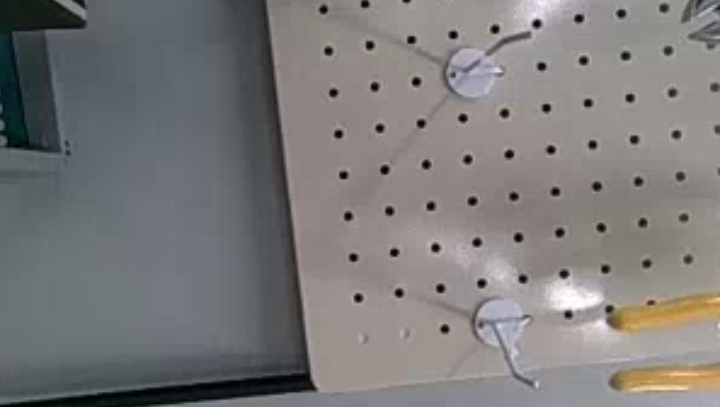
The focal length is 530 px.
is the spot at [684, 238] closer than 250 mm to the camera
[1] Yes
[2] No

2

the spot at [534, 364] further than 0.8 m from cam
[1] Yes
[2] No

2

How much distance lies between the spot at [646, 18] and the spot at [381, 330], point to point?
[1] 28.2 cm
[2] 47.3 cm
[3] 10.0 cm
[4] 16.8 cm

1

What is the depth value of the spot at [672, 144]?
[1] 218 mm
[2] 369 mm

2

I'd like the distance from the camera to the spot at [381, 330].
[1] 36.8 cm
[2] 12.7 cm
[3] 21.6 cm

1

